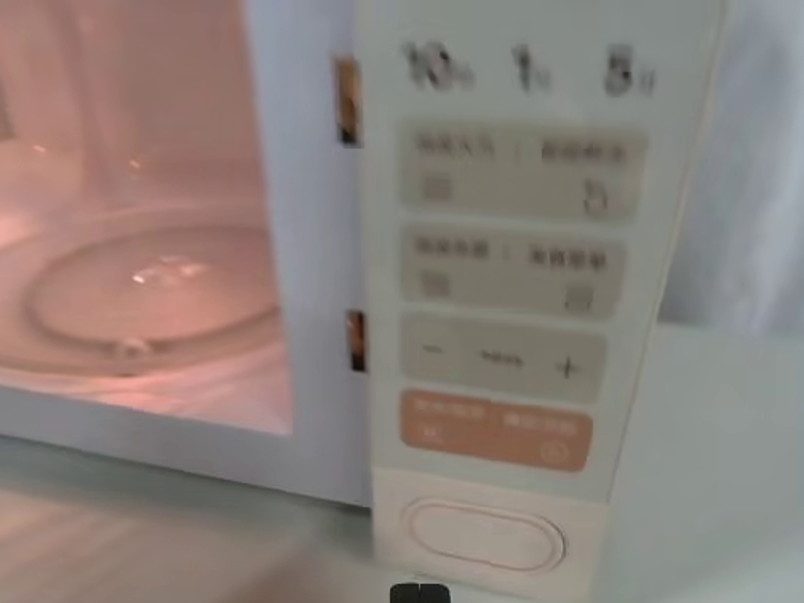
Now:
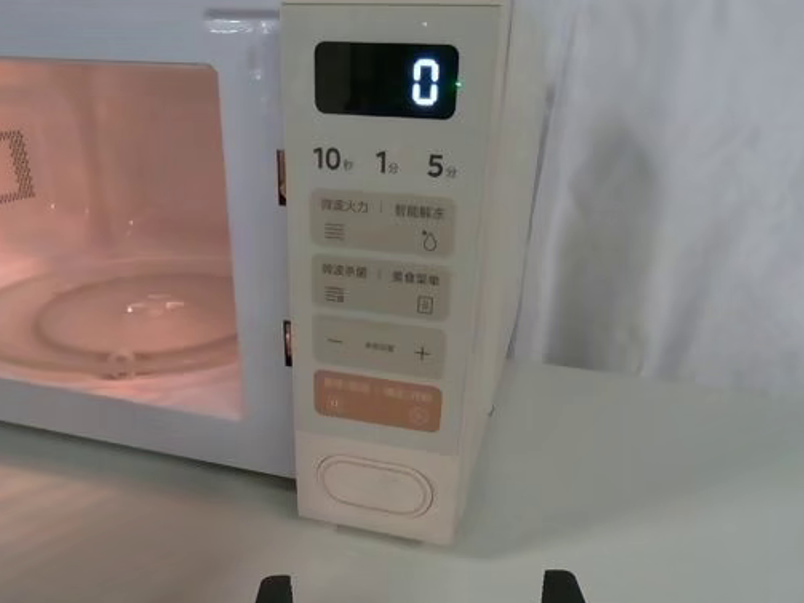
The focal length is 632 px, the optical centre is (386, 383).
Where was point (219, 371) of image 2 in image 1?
[256, 363]
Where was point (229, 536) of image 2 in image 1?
[285, 589]
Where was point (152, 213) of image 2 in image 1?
[158, 152]
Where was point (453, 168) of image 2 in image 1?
[649, 76]
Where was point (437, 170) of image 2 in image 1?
[621, 82]
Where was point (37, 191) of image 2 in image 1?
[17, 130]
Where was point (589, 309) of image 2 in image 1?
[689, 250]
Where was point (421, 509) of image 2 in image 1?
[546, 565]
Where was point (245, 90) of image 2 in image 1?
out of view
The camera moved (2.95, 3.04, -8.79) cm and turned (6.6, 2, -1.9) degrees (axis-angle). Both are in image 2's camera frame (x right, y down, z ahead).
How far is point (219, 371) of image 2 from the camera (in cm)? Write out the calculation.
In image 1: (256, 363)
Lens distortion: small
Without the rotation = (256, 363) rotated by (-6.6, -2, 1.9) degrees = (232, 431)
Parallax in y = 431 - 371 = 60 px
Pixels from centre = 431 - 383 = 48 px
Depth = (focal length * move down - pixels from centre * move ahead) / parallax = (632 * 3.04 - 48 * (-8.79)) / 60 = (1921.28 - (-421.92)) / 60 = 2343.2 / 60 = 39.1 cm
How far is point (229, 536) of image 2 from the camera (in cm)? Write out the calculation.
In image 1: (285, 589)
Lens distortion: small
Without the rotation = (285, 589) rotated by (-6.6, -2, 1.9) degrees = (249, 671)
Parallax in y = 671 - 536 = 135 px
Pixels from centre = 671 - 383 = 288 px
Depth = (focal length * move down - pixels from centre * move ahead) / parallax = (632 * 3.04 - 288 * (-8.79)) / 135 = (1921.28 - (-2531.52)) / 135 = 4452.8 / 135 = 33.0 cm
